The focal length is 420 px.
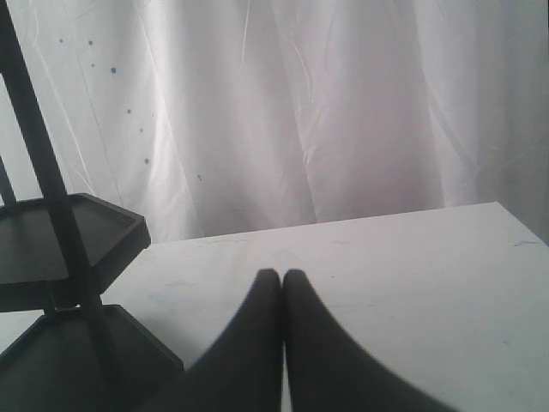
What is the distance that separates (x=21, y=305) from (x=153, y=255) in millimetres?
456

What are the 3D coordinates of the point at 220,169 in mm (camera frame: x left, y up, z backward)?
(104, 40, -833)

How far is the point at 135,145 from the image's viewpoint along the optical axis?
0.852 metres

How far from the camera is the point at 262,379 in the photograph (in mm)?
68

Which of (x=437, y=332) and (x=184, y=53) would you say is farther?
(x=184, y=53)

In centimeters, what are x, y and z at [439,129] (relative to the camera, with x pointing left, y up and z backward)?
(-28.8, 10.5, -73.7)

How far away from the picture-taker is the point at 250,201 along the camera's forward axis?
33.07 inches

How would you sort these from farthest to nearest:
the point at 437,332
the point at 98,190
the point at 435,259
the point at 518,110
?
the point at 98,190 > the point at 518,110 > the point at 435,259 > the point at 437,332

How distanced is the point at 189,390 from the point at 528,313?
47.6 centimetres

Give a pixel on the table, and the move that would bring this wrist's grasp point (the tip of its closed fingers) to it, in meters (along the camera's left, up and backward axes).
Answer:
[411, 257], offset (-0.190, -0.061, -0.471)

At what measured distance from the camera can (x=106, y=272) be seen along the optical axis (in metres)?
0.299

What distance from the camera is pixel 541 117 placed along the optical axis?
27.75 inches

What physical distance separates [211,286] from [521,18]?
0.623 m

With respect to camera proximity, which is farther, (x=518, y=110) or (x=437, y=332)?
(x=518, y=110)

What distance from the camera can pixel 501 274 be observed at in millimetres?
517

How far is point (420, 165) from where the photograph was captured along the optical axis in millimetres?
762

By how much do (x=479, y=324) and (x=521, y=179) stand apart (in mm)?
409

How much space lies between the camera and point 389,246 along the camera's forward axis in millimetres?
633
